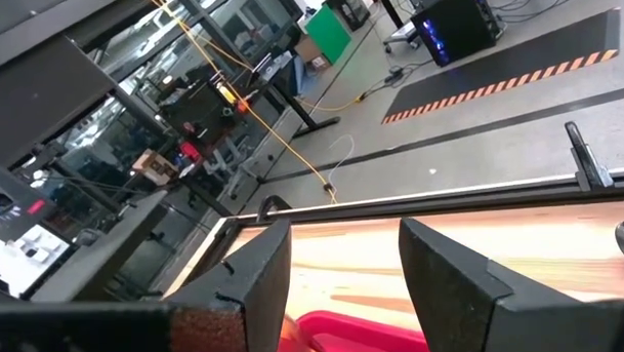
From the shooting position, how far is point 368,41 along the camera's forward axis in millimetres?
4725

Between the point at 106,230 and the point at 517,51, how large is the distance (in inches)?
100.35

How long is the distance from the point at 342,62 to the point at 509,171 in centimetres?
377.2

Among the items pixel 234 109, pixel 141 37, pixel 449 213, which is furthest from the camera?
pixel 141 37

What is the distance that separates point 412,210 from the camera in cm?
48.0

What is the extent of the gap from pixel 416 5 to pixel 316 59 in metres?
2.601

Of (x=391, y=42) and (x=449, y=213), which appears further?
(x=391, y=42)

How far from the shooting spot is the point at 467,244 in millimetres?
391

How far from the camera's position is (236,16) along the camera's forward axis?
4.616 metres

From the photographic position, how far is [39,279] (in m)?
2.654

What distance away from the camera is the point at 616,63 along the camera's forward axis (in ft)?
5.148

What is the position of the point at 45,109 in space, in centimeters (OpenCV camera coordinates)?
(-251.7, -62.9, 315.2)

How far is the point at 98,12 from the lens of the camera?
3468 mm

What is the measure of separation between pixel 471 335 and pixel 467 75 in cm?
265.3

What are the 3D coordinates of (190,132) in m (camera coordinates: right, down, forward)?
(-0.846, -0.299, 2.323)

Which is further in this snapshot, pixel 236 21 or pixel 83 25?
pixel 236 21

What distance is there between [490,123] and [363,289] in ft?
5.702

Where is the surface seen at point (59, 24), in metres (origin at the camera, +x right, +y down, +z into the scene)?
(-2.462, -1.480, 3.252)

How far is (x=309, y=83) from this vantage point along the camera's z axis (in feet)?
16.728

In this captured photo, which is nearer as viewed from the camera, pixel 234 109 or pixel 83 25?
pixel 234 109

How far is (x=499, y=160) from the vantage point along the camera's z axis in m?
1.613

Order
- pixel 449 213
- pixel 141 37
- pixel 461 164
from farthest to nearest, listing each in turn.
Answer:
pixel 141 37, pixel 461 164, pixel 449 213

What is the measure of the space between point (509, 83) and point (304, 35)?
3.568 m
